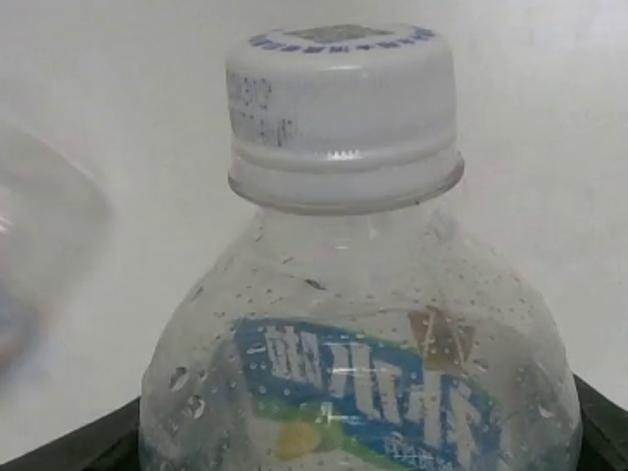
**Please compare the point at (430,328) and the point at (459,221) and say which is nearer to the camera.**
The point at (430,328).

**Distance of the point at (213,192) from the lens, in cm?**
Approximately 31cm.

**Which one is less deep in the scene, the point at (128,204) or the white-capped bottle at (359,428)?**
The white-capped bottle at (359,428).

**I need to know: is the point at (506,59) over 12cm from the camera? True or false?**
True.

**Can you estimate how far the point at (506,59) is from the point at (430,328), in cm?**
Approximately 21cm.

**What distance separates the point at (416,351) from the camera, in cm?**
Approximately 9cm.

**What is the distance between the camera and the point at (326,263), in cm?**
Approximately 10cm.

